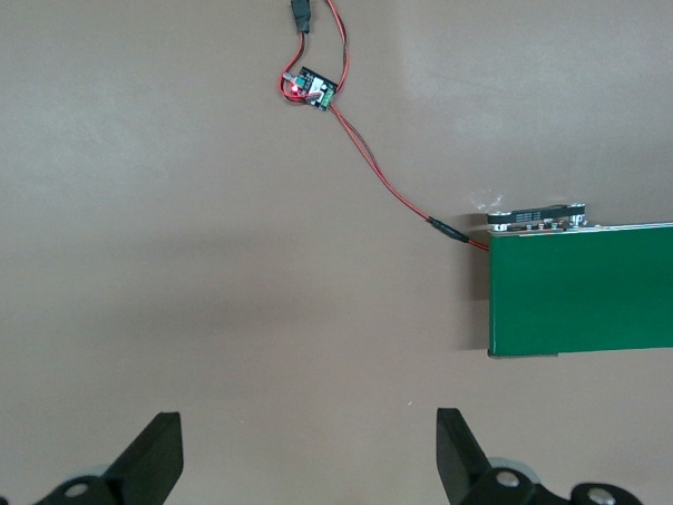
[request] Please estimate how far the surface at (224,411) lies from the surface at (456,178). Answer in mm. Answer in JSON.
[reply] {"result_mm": 466}
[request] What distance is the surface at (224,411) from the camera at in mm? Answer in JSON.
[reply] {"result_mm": 636}
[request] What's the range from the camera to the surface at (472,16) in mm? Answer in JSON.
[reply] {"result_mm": 508}
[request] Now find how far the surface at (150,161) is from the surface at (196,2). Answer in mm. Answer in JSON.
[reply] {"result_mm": 201}
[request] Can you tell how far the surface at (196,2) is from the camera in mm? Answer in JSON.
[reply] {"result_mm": 520}
